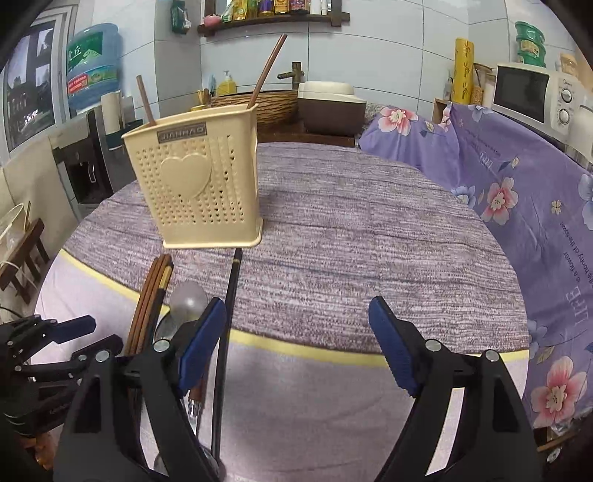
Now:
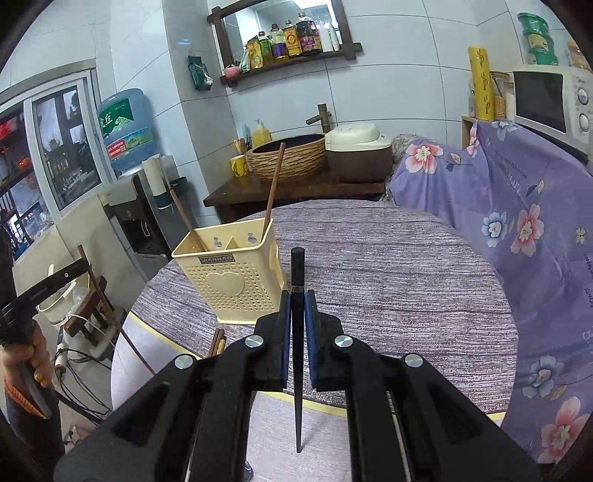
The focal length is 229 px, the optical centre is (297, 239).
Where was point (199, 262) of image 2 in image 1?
[157, 140]
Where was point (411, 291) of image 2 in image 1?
[403, 221]
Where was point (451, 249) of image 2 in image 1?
[435, 193]
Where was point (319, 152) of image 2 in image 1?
[289, 103]
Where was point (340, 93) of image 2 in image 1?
[317, 56]
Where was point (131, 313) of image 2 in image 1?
[61, 251]
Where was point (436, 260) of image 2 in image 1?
[422, 199]
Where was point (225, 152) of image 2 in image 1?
[187, 100]
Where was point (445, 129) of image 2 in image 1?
[416, 107]
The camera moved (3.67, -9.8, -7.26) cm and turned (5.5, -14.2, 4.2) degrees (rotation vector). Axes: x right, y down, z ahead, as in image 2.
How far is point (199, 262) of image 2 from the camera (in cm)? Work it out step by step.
Match in image 1: (157, 140)
Lens distortion: too large to triangulate
Depth ≈ 28.3 cm
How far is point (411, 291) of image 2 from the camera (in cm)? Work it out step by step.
Match in image 1: (403, 221)
Lens distortion: too large to triangulate
Depth ≈ 33.4 cm
